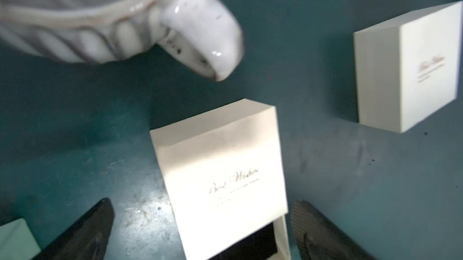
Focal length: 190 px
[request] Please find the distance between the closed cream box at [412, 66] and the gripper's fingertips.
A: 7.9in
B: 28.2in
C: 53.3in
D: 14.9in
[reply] A
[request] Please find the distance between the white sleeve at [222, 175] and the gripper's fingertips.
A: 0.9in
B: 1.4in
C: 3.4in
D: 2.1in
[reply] A
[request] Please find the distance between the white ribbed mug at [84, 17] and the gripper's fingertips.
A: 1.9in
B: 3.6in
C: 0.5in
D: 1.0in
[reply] B
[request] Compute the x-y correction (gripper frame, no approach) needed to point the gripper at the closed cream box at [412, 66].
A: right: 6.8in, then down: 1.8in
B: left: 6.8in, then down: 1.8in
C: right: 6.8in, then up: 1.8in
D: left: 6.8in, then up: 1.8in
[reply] C
